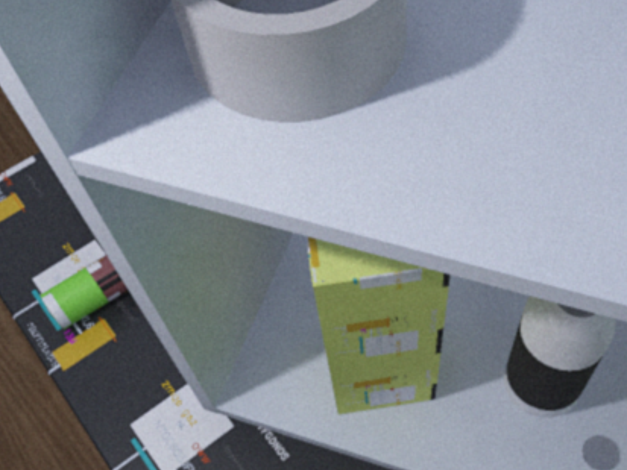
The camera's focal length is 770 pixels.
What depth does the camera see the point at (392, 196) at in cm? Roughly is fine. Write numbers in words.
Thirty centimetres.
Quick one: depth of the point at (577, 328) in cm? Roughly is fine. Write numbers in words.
Forty-four centimetres.
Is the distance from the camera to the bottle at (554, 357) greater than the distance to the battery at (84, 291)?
No.
